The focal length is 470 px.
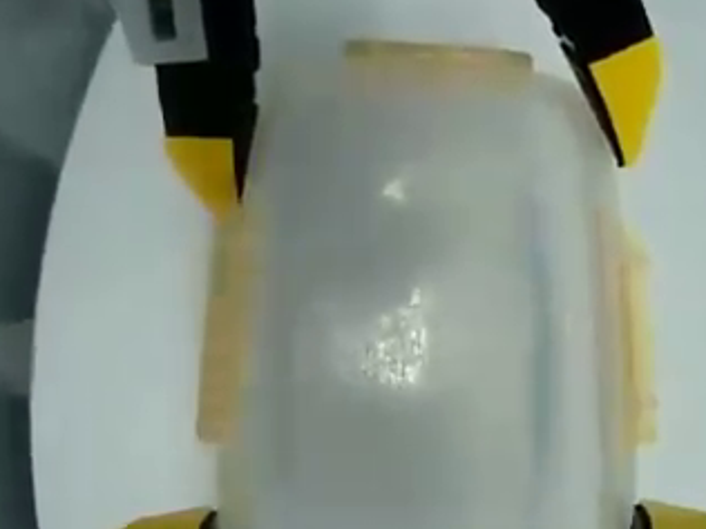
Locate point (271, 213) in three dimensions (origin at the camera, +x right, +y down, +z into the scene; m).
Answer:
(-0.031, -0.019, 0.176)

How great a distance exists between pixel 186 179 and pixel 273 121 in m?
0.065

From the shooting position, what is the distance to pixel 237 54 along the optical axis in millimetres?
112

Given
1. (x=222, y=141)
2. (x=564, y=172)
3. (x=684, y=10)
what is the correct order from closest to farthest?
(x=222, y=141), (x=564, y=172), (x=684, y=10)

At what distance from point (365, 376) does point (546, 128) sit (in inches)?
4.98

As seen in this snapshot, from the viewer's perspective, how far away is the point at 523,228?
0.173m

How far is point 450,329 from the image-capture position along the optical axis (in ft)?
0.541

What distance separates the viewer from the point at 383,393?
0.159 metres

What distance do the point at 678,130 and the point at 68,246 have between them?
1.071 ft

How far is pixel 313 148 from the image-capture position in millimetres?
184

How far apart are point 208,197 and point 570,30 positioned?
0.112 metres

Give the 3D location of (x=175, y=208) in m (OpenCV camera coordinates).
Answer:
(-0.083, -0.026, 0.208)

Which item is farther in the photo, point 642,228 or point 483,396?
point 642,228

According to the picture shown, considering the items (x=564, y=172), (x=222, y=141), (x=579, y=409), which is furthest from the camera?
(x=564, y=172)

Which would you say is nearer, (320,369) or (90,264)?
(320,369)

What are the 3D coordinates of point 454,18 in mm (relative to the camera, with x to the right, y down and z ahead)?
(52, -139, 236)

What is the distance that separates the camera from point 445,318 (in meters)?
0.166

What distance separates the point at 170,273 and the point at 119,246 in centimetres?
3.3

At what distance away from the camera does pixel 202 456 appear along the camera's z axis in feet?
0.569

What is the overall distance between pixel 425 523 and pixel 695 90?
0.920ft

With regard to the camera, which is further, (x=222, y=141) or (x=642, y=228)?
(x=642, y=228)

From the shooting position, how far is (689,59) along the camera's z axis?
22.7 cm

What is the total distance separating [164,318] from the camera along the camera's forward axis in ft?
0.629
